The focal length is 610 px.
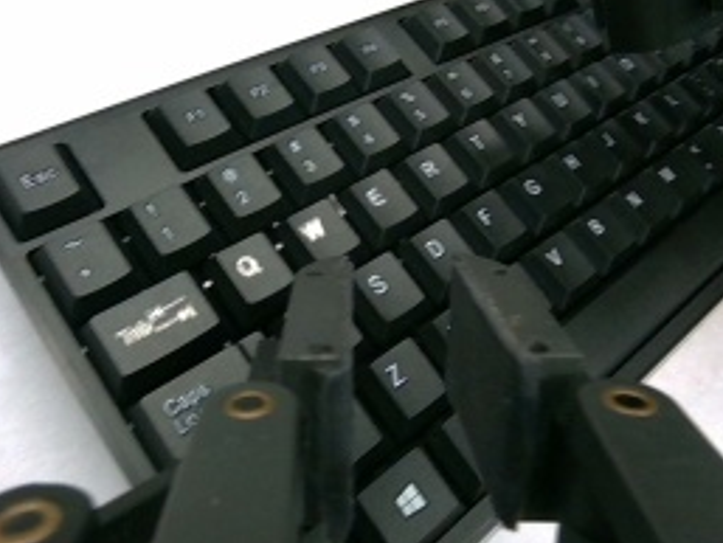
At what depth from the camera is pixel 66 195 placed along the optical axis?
5.04 inches

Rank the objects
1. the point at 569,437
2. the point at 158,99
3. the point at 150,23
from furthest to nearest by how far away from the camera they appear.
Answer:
the point at 150,23 → the point at 158,99 → the point at 569,437

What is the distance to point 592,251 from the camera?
167 millimetres

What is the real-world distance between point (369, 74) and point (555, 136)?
0.191ft

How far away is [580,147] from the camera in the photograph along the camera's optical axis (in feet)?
0.591

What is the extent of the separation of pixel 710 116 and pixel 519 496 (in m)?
0.186

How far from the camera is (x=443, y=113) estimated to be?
0.169 meters

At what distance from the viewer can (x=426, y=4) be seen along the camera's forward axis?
0.194m

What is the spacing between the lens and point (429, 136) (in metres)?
0.167

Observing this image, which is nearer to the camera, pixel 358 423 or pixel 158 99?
pixel 358 423

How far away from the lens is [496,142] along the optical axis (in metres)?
0.170

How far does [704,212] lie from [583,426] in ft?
0.481

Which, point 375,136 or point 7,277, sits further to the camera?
point 375,136

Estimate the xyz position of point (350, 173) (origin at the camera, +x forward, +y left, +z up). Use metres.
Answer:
(0.154, 0.003, 0.025)

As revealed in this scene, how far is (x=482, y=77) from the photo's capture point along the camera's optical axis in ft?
0.603

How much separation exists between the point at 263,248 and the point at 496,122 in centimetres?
8.4

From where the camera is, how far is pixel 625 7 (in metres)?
0.144

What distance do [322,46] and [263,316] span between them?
84 mm

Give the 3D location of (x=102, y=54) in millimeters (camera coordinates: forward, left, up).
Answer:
(175, 75, 63)

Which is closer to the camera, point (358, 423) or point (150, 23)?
point (358, 423)

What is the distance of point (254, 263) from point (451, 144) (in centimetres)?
6.8

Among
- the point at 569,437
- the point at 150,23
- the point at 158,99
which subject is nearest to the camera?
the point at 569,437

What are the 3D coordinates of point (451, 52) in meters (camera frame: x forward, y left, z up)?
(0.185, -0.027, 0.067)
